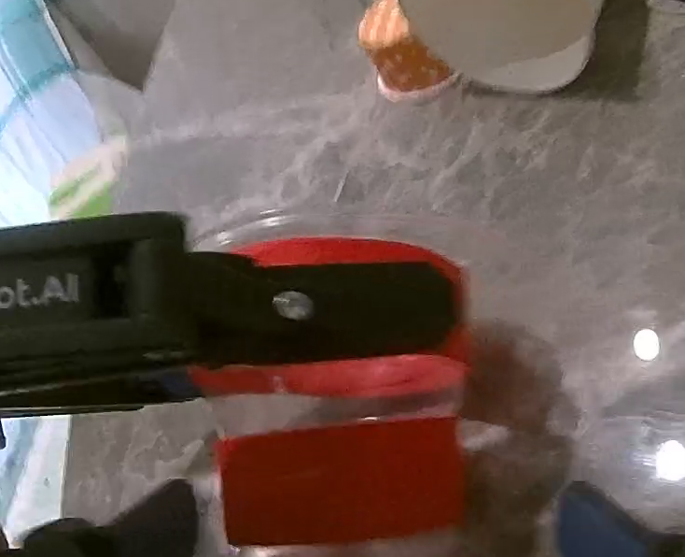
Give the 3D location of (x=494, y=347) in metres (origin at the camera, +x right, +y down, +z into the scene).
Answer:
(0.043, 0.019, 0.195)

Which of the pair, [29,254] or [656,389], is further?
[656,389]

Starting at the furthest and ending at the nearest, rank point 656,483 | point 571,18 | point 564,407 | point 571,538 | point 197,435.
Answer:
point 197,435
point 571,18
point 564,407
point 656,483
point 571,538

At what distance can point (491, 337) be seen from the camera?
0.197 m

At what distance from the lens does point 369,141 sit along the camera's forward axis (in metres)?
0.277

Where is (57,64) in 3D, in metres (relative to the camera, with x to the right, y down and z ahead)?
(-0.348, -0.263, 0.773)

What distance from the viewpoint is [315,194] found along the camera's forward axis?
0.914 feet

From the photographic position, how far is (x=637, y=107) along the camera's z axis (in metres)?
0.208

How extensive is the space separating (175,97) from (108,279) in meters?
0.346

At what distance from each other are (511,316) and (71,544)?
0.142 meters

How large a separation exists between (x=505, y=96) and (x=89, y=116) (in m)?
0.675

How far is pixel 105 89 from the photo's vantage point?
80.0 centimetres

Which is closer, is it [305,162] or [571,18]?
[571,18]

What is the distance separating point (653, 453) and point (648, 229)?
0.066m

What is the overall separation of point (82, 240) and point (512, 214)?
15.2cm

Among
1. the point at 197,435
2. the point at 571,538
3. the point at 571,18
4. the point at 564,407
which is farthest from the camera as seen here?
the point at 197,435

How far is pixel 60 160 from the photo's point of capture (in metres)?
0.838

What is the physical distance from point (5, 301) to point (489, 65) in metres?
0.196

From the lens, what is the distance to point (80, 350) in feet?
0.297

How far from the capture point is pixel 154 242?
9.5cm

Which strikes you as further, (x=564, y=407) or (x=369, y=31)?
(x=369, y=31)

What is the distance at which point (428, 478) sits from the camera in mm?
156

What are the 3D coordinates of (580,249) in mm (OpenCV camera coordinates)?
(69, -9, 194)
